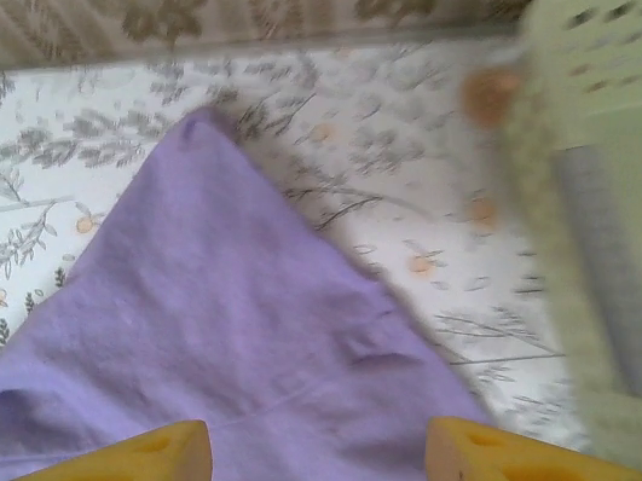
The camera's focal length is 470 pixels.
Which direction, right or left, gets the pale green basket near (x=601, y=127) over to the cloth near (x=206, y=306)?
left
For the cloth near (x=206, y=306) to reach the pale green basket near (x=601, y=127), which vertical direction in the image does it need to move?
up
